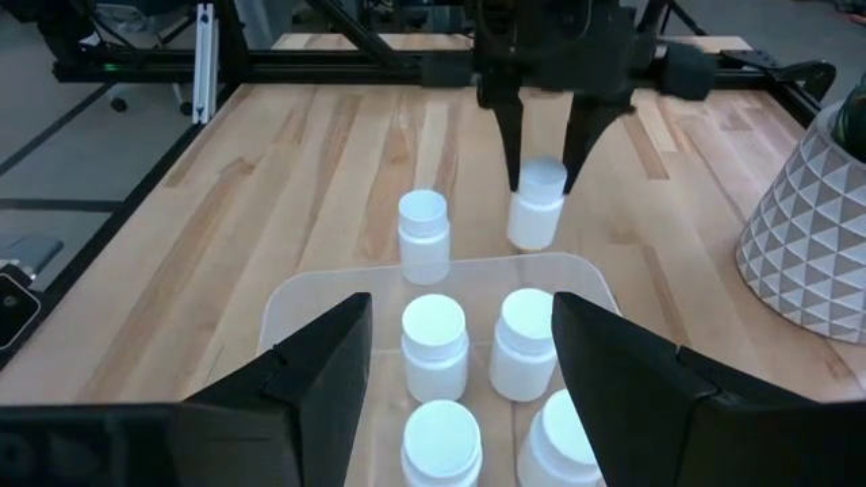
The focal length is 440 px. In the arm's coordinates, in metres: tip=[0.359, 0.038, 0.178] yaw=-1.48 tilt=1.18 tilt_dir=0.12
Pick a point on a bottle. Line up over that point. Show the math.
Bottle: at (537, 207)
Going straight down, the gripper lands: below the image
Gap right in the image ≈ 0.061 m
Gap up in the image ≈ 0.194 m
Image right, in the arm's axes = (cos(yaw), sin(yaw)) = (cos(-1.48), sin(-1.48)) = (0.091, -0.996)
Image up, in the arm's axes = (-sin(yaw), cos(yaw)) = (0.996, 0.091)
Move = gap right * image right + gap up * image up = 0.061 * (0.091, -0.996) + 0.194 * (0.996, 0.091) = (0.199, -0.043) m
Goal = tip + move = (0.359, 0.038) + (0.199, -0.043) = (0.558, -0.005) m
Distance to move = sqrt(0.199^2 + (-0.043)^2) = 0.204 m
Lined up before moving (within 0.02 m)? 0.204 >= 0.02, so no
